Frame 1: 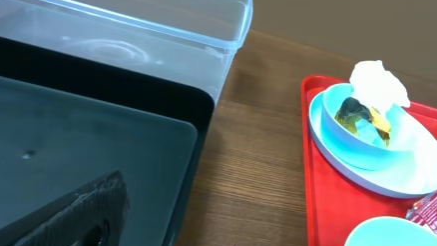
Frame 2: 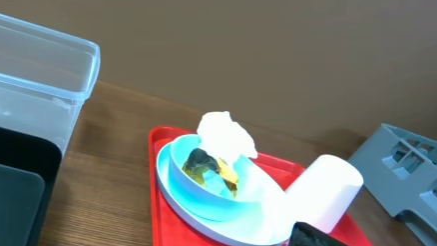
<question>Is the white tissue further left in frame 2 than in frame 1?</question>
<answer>yes</answer>
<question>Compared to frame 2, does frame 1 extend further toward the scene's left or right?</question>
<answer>left</answer>
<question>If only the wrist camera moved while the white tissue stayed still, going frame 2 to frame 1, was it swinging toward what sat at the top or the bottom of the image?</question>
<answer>the bottom</answer>
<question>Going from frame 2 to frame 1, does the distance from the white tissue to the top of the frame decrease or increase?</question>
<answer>decrease</answer>
